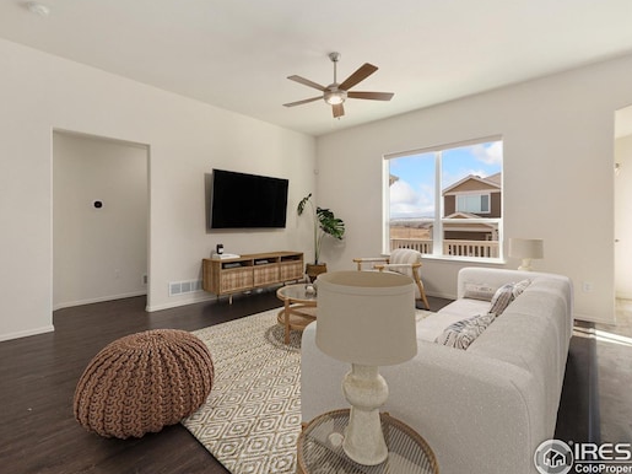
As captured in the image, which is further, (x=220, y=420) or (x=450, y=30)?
(x=450, y=30)

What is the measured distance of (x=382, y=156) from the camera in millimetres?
5621

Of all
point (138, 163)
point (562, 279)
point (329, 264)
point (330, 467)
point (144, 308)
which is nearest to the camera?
point (330, 467)

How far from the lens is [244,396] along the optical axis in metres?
2.05

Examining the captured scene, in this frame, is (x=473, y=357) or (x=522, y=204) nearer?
(x=473, y=357)

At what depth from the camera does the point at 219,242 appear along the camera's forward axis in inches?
191

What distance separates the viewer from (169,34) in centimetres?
293

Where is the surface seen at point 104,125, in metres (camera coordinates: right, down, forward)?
(-2.52, -1.32, 3.56)

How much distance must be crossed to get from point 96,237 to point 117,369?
377 cm

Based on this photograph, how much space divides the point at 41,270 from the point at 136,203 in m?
2.10

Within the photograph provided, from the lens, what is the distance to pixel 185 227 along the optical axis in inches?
174

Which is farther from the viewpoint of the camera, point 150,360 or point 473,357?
point 150,360

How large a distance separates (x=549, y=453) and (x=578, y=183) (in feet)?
12.3

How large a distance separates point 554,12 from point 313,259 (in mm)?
4768

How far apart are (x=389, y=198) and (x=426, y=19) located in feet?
10.4

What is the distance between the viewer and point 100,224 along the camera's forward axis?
453cm

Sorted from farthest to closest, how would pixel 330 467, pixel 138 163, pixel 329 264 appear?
pixel 329 264
pixel 138 163
pixel 330 467

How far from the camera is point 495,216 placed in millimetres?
4780

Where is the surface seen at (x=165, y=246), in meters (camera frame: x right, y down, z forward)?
(-2.09, 0.13, 4.17)

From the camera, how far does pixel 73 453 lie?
1471 millimetres

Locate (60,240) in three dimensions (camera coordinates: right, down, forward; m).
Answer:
(-3.59, 0.04, 4.14)

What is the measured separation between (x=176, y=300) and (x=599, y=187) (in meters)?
5.41

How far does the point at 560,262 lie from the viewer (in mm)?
4156
